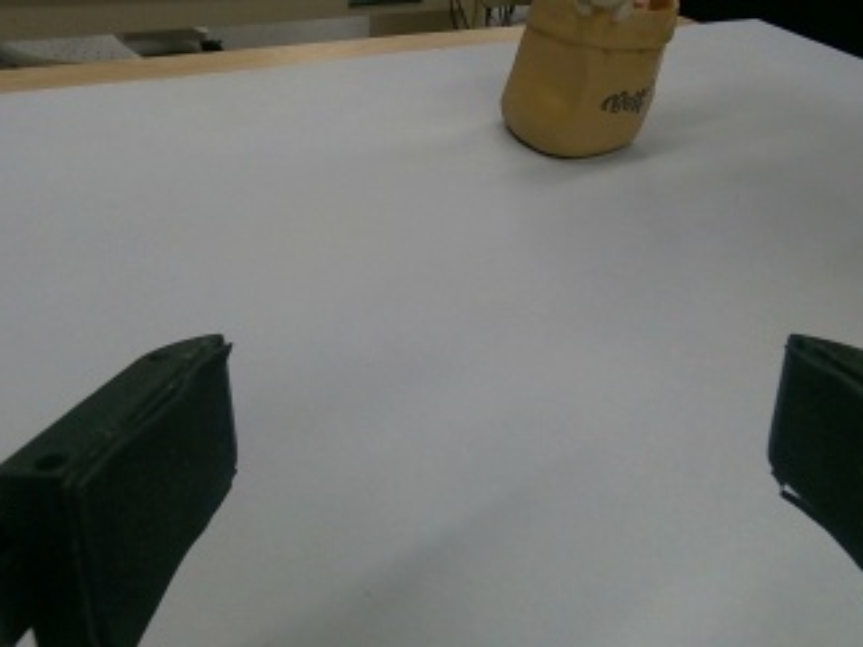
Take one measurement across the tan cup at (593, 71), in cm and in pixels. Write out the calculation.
Physical span ≈ 7.7 cm
Endpoints: (518, 47), (654, 91)
Span in the image = √((654 − 518)² + (91 − 47)²) = 143 px
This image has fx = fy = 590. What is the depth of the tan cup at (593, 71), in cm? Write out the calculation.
Depth = focal length × physical span / span in the image = 590 × 7.7 / 143 = 31.8 cm
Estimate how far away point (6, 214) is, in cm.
23.5
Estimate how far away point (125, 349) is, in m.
0.188
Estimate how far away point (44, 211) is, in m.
0.240
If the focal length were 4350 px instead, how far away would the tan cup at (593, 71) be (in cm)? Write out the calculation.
Depth = focal length × physical span / span in the image = 4350 × 7.7 / 143 = 234.2 cm
